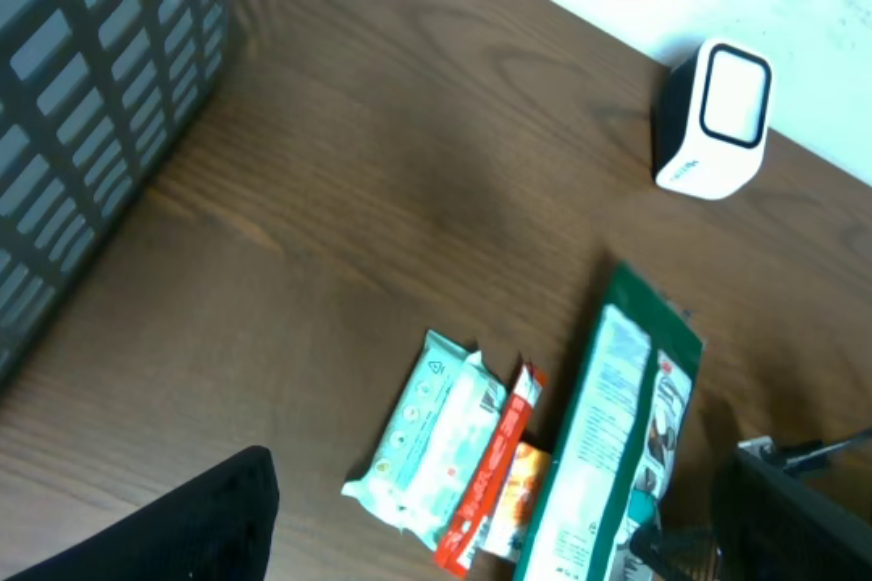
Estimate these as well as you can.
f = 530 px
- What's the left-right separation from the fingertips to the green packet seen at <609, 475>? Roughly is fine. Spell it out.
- Nine centimetres right
